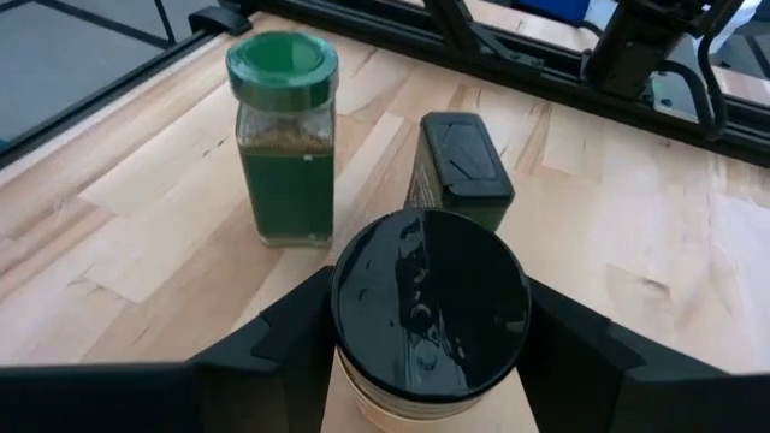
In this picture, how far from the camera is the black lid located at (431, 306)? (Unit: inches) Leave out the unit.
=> 3.3
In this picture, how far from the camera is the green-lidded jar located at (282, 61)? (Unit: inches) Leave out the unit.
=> 6.5
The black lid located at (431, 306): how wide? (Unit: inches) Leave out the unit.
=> 1.7
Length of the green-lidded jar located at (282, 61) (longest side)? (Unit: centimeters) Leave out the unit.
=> 11.1
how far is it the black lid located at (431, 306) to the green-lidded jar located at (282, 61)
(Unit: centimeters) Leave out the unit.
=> 12.9
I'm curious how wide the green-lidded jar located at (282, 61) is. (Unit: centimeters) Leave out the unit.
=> 4.1
